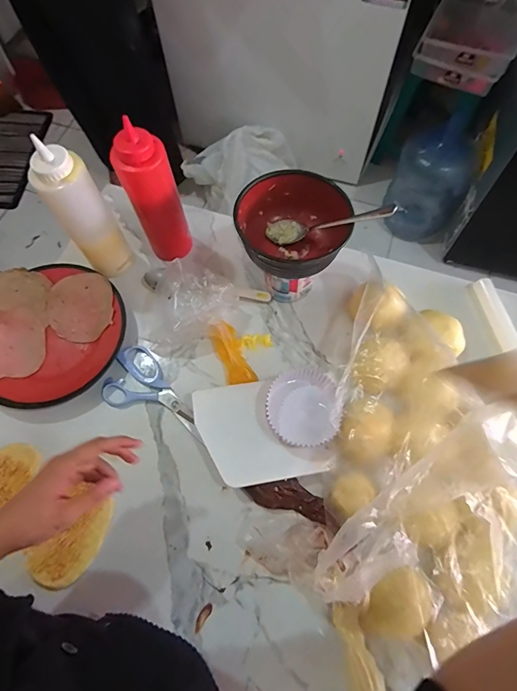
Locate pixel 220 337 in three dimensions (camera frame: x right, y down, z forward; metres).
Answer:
(-0.053, -0.012, 0.562)

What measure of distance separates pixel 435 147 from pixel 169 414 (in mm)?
1327

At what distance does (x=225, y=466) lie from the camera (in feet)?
1.619

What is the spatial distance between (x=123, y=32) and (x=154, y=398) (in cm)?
156.9

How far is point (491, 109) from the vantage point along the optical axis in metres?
1.354

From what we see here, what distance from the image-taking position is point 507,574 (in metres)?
0.414

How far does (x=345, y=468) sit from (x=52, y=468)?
312mm

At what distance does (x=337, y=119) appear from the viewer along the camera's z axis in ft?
4.846

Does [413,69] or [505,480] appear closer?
[505,480]

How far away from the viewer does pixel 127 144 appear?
45.5 cm

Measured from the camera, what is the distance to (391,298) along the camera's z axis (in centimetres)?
53.8

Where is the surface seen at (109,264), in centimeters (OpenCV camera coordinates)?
(-22.3, -12.1, 60.1)

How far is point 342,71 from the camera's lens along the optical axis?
1.321 m

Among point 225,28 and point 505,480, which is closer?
point 505,480

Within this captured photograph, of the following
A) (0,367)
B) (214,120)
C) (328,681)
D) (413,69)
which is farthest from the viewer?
(214,120)

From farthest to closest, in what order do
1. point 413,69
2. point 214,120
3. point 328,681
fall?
point 214,120 → point 413,69 → point 328,681

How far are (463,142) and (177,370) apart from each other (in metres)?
1.307

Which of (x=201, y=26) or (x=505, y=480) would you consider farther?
(x=201, y=26)

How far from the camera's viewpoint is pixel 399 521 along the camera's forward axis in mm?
422

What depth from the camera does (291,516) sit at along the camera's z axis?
47.9cm

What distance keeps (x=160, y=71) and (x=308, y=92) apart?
26.11 inches

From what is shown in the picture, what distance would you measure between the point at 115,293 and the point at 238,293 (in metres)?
0.180

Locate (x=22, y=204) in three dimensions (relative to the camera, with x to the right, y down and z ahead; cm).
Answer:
(-104.0, -62.3, 177.6)
